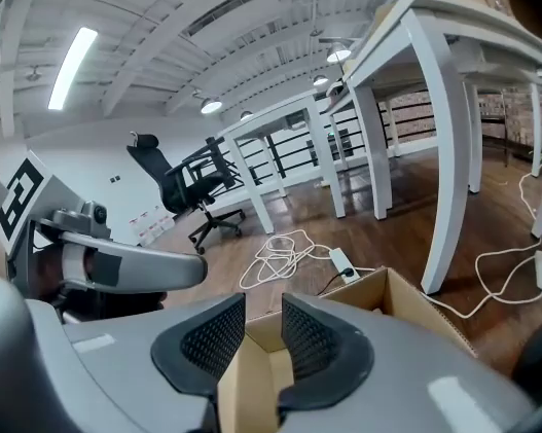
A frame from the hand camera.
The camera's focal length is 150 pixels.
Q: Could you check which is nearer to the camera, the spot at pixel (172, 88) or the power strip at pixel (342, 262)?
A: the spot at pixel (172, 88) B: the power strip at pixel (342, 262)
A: B
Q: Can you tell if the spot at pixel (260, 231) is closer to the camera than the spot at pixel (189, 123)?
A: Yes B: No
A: A
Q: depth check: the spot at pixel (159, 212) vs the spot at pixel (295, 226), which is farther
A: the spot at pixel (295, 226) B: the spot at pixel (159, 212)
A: B
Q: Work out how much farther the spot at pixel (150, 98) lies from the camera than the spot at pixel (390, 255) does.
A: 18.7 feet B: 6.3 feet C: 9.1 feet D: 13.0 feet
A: B
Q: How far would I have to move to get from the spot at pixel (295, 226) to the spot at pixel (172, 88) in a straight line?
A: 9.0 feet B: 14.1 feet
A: B
